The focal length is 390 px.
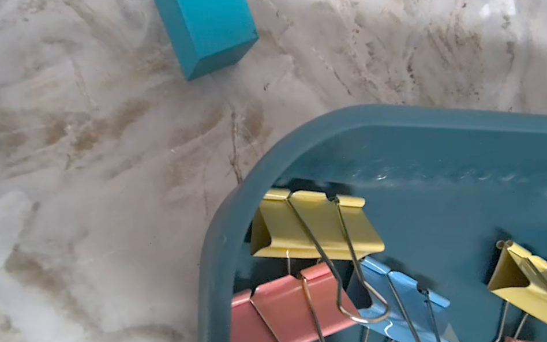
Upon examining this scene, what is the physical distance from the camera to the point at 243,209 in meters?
0.093

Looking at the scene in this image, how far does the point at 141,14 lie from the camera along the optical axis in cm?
15.2

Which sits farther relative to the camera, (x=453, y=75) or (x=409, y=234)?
(x=453, y=75)

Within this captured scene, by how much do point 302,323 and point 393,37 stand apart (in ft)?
0.438

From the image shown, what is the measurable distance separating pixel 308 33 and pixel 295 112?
0.034 metres

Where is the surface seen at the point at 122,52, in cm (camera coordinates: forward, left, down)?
(14.8, 5.9, -4.2)

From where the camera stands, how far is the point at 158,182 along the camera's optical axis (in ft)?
0.491

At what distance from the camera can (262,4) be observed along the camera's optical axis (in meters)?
0.173

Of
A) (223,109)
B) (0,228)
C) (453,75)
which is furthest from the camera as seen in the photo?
(453,75)

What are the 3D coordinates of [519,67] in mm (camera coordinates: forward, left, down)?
(231, -131, -51)

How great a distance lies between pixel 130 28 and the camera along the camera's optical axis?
0.150 meters

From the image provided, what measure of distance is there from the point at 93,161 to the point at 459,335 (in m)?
0.188

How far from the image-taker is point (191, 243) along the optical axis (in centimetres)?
15.3

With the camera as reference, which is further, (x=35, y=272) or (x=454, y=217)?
(x=454, y=217)

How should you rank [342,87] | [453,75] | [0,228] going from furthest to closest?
[453,75] > [342,87] > [0,228]

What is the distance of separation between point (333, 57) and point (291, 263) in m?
0.090

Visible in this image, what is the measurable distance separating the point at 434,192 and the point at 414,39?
0.233 feet

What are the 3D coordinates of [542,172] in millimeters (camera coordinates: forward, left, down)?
(214, -135, 2)

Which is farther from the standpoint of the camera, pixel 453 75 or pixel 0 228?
pixel 453 75

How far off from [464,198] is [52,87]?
193mm

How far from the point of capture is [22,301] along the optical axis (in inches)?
5.02

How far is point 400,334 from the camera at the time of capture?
0.548 feet

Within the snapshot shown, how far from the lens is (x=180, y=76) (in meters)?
0.156
